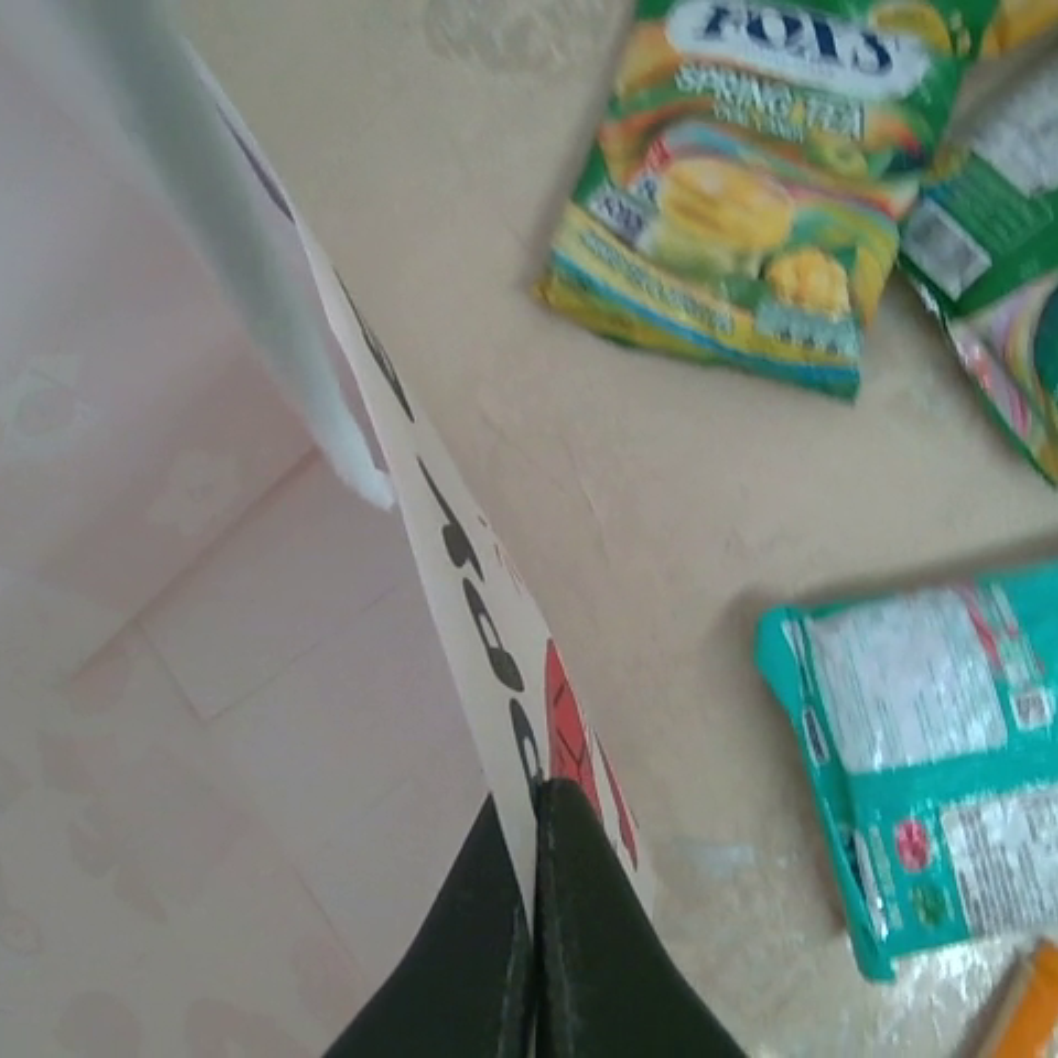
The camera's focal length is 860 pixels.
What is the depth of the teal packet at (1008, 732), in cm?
29.7
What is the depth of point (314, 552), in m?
0.365
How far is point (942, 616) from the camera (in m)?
0.307
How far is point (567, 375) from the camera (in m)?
0.355
